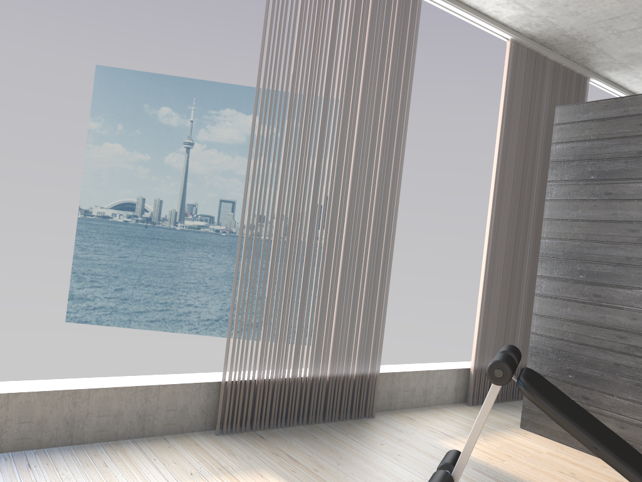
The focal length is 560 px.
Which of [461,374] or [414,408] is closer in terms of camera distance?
[414,408]

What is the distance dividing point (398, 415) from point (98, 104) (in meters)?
32.2

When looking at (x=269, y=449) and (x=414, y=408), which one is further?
(x=414, y=408)

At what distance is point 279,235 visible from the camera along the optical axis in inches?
120

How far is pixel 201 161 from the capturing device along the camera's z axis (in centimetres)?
3220

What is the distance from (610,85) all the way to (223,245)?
94.1 ft

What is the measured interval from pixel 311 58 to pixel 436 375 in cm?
233

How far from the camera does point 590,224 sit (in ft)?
11.2

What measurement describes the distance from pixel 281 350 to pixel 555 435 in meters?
1.83

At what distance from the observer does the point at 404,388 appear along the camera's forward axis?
3.79m

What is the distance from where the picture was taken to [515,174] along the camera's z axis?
4225 mm

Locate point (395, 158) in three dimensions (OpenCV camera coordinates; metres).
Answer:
(0.47, -0.52, 3.52)

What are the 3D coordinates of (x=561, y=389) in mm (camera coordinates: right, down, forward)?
(1502, 926, 3473)

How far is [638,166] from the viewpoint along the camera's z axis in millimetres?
3227

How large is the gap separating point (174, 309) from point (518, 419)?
98.4ft

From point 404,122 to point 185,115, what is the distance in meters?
30.5

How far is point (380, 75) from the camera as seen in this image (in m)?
3.40

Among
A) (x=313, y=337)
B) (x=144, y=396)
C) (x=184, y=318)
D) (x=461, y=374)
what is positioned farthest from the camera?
(x=184, y=318)

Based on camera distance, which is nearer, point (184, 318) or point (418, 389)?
point (418, 389)

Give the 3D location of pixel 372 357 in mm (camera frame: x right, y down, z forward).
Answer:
(323, 735, 3514)

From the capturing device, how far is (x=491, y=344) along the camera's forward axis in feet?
13.8

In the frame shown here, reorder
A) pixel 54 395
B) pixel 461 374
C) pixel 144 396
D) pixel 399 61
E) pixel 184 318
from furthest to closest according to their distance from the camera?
pixel 184 318 > pixel 461 374 > pixel 399 61 > pixel 144 396 > pixel 54 395

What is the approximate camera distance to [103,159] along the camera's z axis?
104ft
